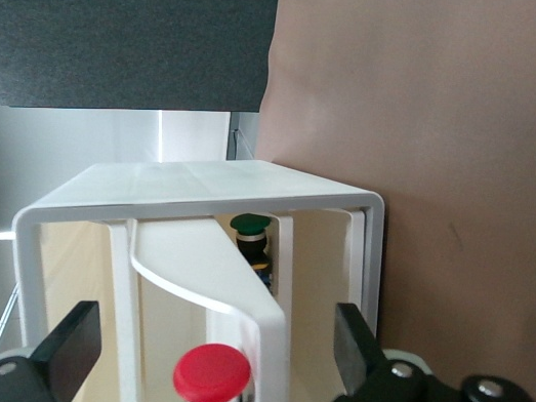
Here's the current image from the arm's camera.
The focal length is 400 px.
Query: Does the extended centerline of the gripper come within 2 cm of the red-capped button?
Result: no
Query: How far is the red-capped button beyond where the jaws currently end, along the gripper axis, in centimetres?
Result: 1.7
